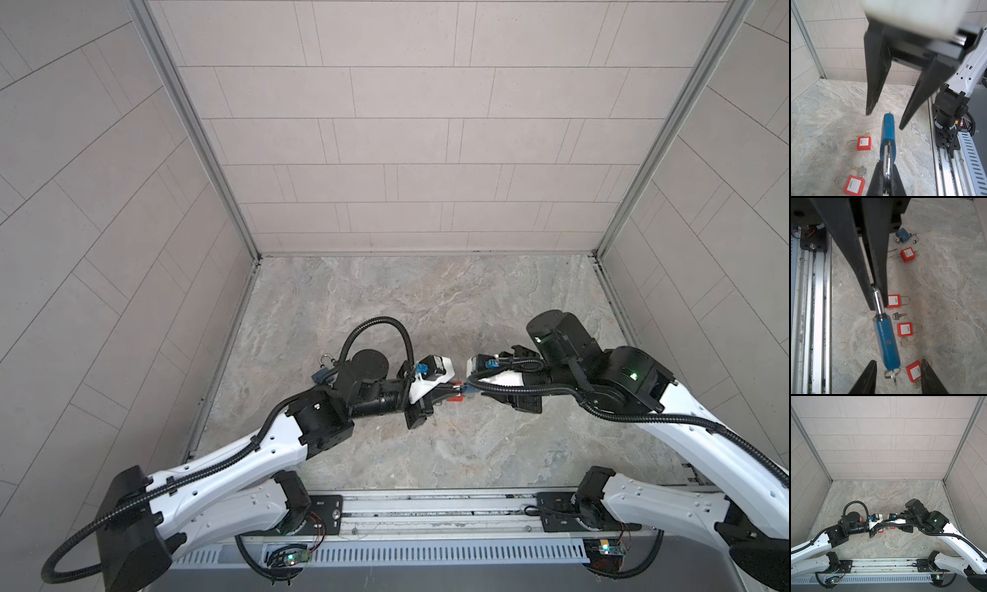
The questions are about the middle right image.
closest to end effector among the metal base rail at [817, 299] and the key at [892, 375]	the key
